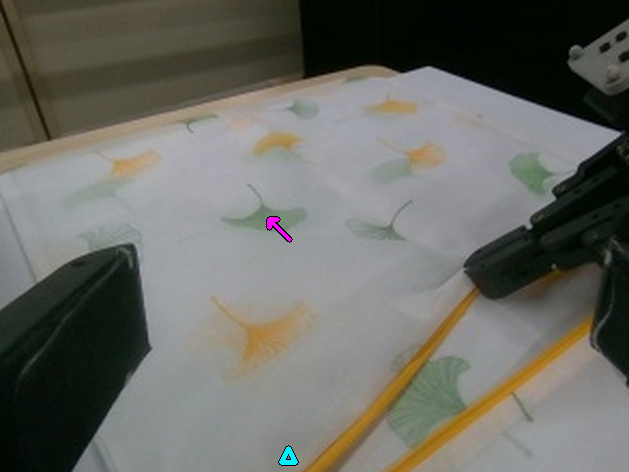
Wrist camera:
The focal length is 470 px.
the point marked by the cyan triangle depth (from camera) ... 189 mm
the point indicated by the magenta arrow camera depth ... 316 mm
